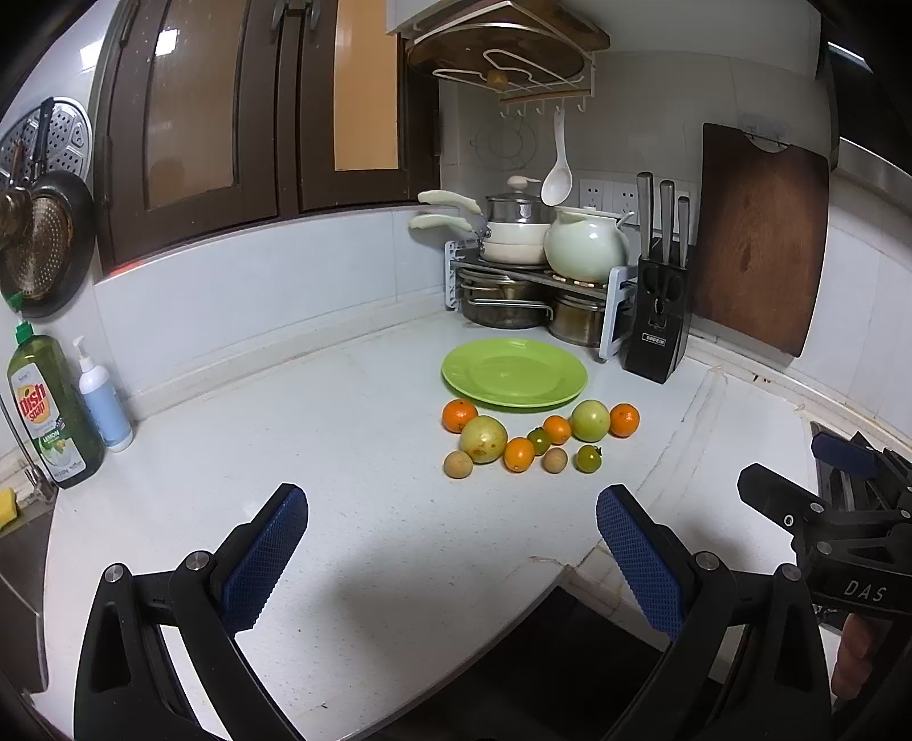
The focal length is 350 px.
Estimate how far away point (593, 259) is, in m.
0.52
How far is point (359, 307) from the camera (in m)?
0.69
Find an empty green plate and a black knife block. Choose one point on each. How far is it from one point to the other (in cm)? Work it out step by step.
Empty green plate: at (514, 374), depth ≈ 54.0 cm
Black knife block: at (656, 320), depth ≈ 49.4 cm
Offset in the image plane ≈ 25.0 cm
Depth offset = 54.0 - 49.4 = 4.6 cm
Total distance = sqrt(offset in the image plane^2 + depth offset^2) = sqrt(25.0^2 + 4.6^2) = 25.4 cm
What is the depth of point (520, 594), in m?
0.24
